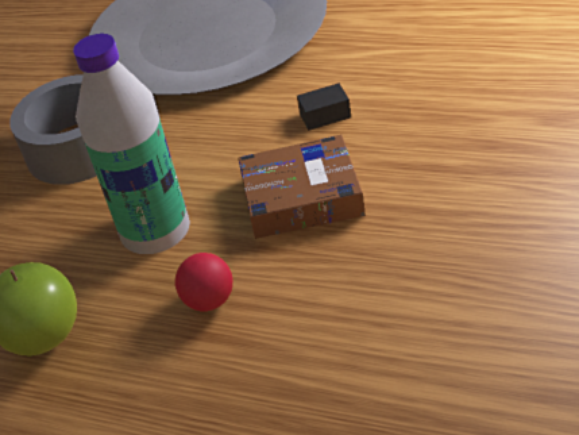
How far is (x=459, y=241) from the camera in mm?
684

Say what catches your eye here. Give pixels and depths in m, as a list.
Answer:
- plate (213,23): 0.946 m
- block (324,106): 0.787 m

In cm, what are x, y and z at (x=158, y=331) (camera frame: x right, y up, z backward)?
(-9.6, -8.4, -65.8)

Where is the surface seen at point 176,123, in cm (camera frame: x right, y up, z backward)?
(-10.6, 8.8, -83.6)

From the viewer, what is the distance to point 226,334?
2.127ft

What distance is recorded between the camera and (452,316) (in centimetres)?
63.6

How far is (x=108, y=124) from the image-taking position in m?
0.626

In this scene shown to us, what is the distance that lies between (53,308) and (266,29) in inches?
16.60

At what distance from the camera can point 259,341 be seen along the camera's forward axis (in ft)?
2.101

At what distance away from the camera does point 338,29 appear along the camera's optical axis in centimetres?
91.0

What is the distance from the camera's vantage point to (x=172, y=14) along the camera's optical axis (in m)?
0.973

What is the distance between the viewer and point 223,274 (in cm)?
64.4
